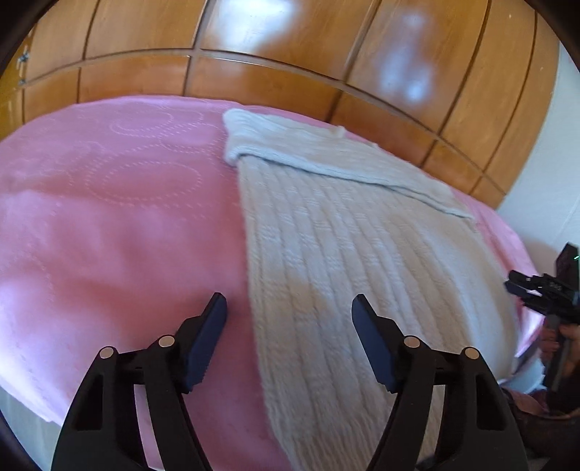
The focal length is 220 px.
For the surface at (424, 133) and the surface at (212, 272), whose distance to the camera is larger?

The surface at (424, 133).

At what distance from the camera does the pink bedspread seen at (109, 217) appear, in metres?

0.119 metres.

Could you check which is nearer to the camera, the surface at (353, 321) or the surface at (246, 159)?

The surface at (353, 321).

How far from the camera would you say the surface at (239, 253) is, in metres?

0.138 metres.

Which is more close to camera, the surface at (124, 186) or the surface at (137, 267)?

The surface at (137, 267).

